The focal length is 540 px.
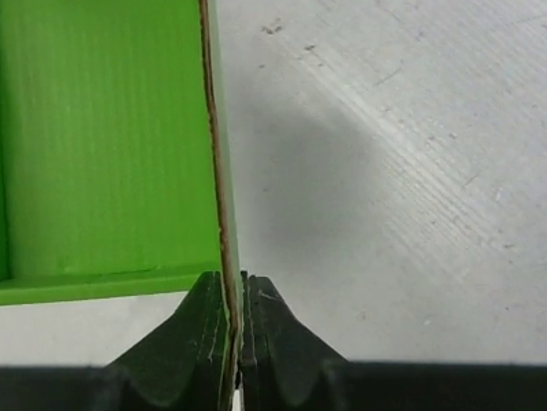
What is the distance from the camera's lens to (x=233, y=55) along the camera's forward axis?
1.014 ft

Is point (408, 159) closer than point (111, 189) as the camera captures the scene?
No

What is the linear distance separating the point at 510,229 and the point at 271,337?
0.21 metres

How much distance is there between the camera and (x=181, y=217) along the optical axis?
0.19 metres

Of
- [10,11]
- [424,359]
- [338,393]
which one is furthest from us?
[424,359]

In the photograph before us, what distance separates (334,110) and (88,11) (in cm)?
14.4

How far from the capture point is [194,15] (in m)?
0.19

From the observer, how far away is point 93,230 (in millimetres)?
182

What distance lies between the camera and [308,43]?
0.30 m

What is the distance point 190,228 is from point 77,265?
41 millimetres

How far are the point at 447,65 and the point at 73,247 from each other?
204mm

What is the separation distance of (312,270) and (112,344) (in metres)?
0.12

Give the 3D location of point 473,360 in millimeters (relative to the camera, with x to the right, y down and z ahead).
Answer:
(93, 72, 257)

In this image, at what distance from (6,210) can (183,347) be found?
12.4cm

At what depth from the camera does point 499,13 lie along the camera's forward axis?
27.5 cm

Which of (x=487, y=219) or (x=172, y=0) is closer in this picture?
(x=172, y=0)

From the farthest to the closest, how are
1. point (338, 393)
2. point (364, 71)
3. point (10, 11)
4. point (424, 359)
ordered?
point (364, 71), point (424, 359), point (10, 11), point (338, 393)

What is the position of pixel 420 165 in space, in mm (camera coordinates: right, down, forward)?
(73, -20, 275)

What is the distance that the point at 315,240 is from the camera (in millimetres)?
283

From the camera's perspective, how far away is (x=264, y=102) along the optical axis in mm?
301

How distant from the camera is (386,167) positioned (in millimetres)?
279

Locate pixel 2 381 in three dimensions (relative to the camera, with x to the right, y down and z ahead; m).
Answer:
(-0.018, 0.011, 0.034)
